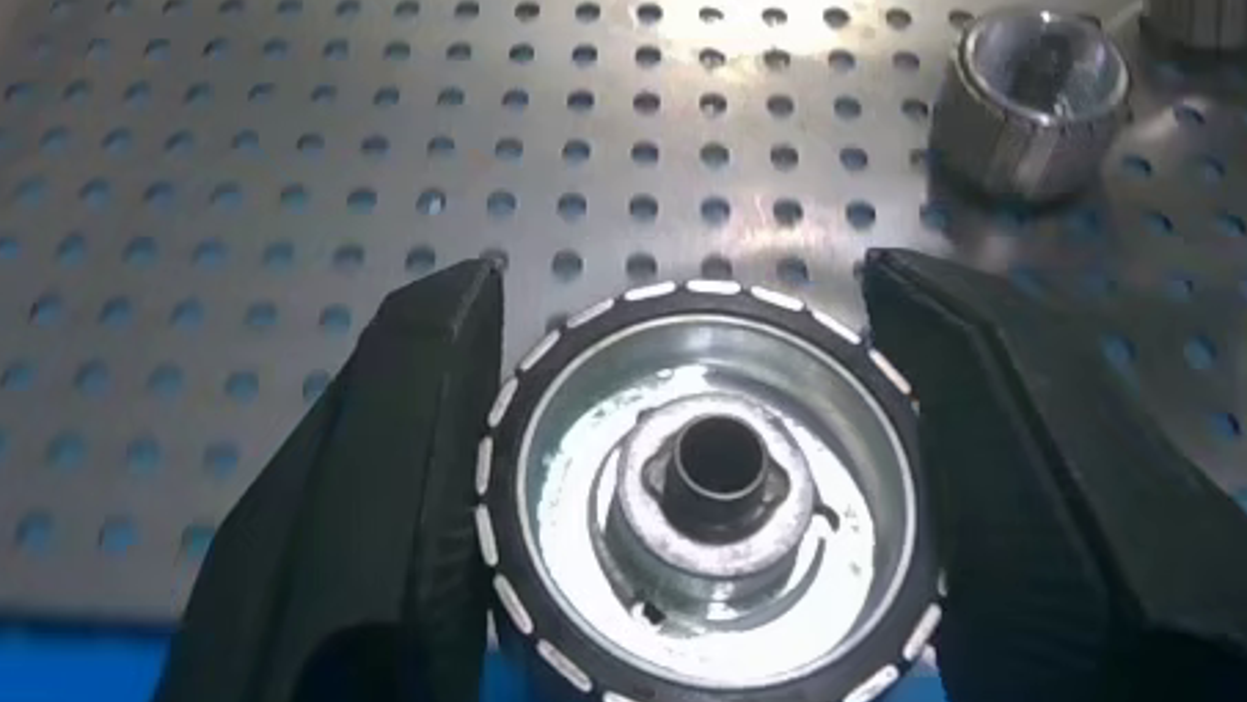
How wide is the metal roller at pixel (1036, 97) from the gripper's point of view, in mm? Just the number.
35

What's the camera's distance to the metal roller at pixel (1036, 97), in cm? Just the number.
23.2

